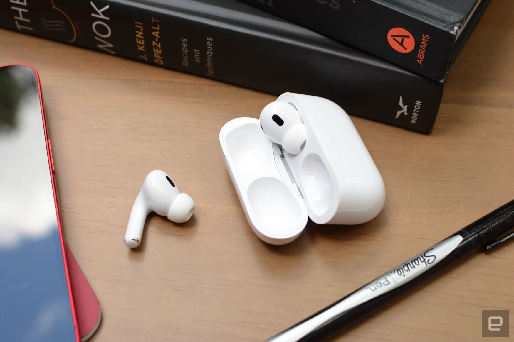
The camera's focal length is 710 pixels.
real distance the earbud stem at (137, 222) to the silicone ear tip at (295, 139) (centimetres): 7
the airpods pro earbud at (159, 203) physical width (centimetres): 2
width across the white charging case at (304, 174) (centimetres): 6
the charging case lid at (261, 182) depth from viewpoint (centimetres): 29
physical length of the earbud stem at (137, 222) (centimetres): 2
